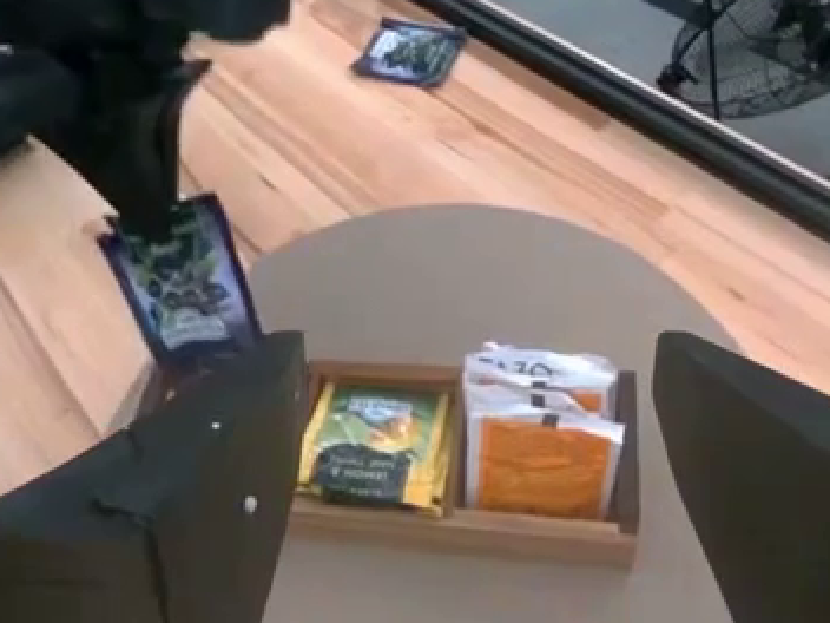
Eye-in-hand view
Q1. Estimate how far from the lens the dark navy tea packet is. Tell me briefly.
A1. Close to 34.1 centimetres.

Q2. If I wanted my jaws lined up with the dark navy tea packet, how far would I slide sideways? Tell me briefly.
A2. 11.6 centimetres to the left or so.

